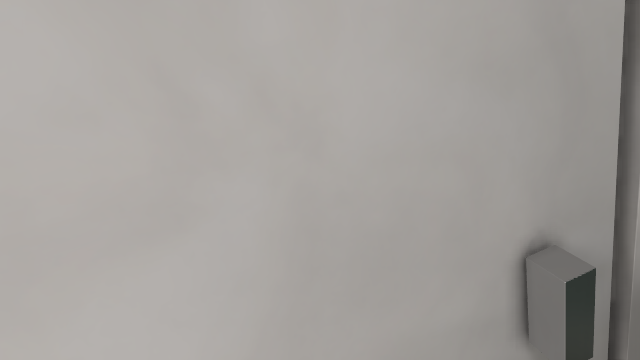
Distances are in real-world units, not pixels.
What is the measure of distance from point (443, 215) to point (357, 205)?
14.2 cm

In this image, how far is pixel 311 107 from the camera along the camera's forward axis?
1.910ft

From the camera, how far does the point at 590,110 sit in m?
0.743

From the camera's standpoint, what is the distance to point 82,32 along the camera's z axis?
0.474 metres

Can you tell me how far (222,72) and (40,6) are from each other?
17.8cm

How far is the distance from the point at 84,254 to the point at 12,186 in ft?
0.338

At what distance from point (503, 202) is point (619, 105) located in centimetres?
24.2

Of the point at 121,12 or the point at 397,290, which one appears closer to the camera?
the point at 121,12

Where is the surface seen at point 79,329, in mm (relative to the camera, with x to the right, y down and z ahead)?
(-281, 174, 569)

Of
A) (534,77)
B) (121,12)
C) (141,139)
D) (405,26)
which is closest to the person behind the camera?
(121,12)

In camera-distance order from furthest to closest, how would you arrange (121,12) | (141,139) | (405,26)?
(405,26) > (141,139) > (121,12)

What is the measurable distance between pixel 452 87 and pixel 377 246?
0.238 meters

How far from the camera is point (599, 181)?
0.801 meters

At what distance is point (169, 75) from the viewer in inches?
20.26

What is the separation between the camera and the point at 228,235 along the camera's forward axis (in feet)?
1.961

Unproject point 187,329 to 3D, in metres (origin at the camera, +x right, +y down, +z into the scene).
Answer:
(-0.168, 0.190, 0.620)

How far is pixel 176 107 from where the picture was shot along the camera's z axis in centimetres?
52.8

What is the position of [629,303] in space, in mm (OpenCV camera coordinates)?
(590, 236, 931)

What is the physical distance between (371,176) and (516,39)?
268 millimetres

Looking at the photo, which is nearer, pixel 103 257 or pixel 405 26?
pixel 103 257

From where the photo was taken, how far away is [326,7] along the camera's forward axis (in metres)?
0.550

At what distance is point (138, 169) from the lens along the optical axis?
53.4 cm

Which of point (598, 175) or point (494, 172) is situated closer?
point (494, 172)
